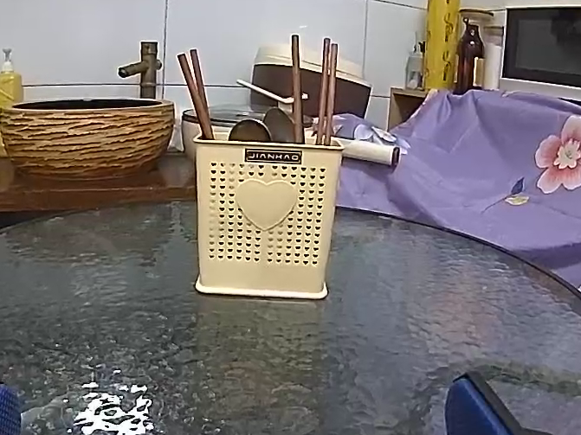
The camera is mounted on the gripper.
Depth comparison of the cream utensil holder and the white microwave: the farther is the white microwave.
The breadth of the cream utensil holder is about 13 cm.
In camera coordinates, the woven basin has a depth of 97 cm.
